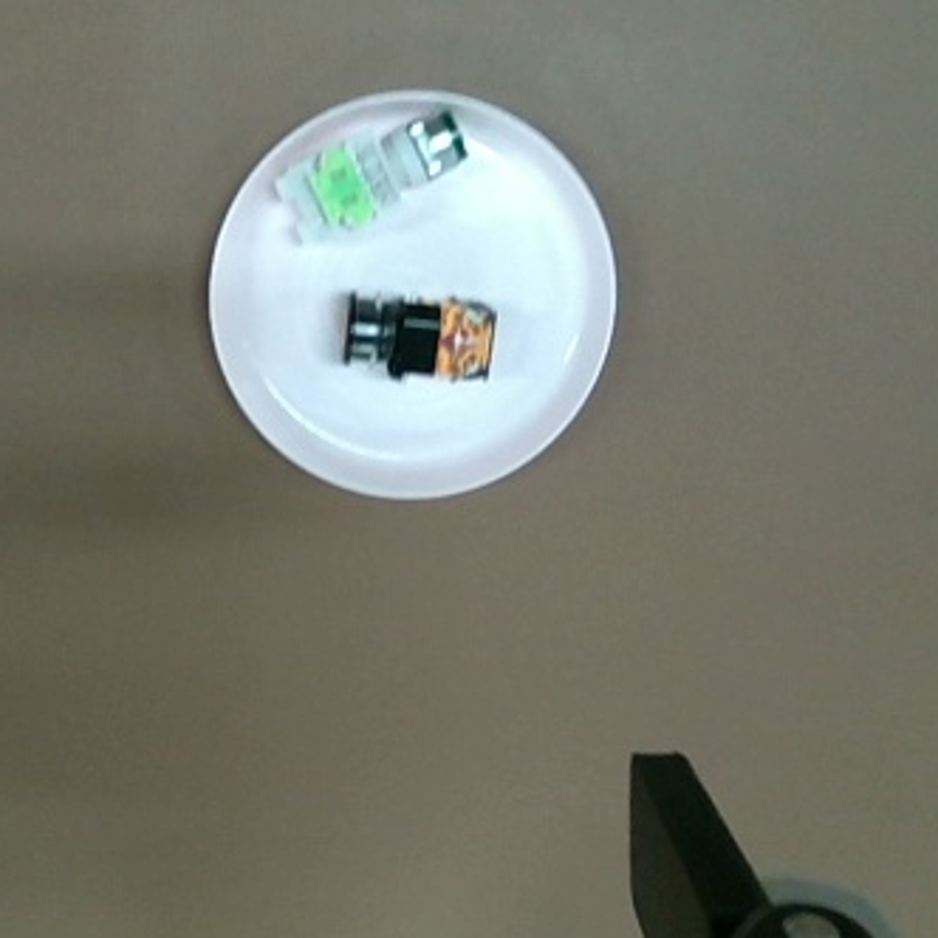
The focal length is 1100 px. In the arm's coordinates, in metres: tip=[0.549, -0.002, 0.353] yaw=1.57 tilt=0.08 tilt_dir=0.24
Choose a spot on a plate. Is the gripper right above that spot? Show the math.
Plate: at (507, 233)
Going straight down, the gripper lands at: (334, 364)
Gap right in the picture ≈ 0.080 m
Gap up in the picture ≈ 0.061 m
Picture right, in the arm's axes = (cos(yaw), sin(yaw)) = (cos(1.57), sin(1.57)) = (0.001, 1.000)
Picture up, in the arm's axes = (-sin(yaw), cos(yaw)) = (-1.000, 0.001)
Move = gap right × picture right + gap up × picture up = 0.080 × (0.001, 1.000) + 0.061 × (-1.000, 0.001) = (-0.061, 0.080) m
Goal = tip + move = (0.549, -0.002) + (-0.061, 0.080) = (0.488, 0.078) m
Length of the move = √((-0.061)² + 0.080²) = 0.101 m
Lined up (within 0.02 m)? 0.101 ≥ 0.02, so no
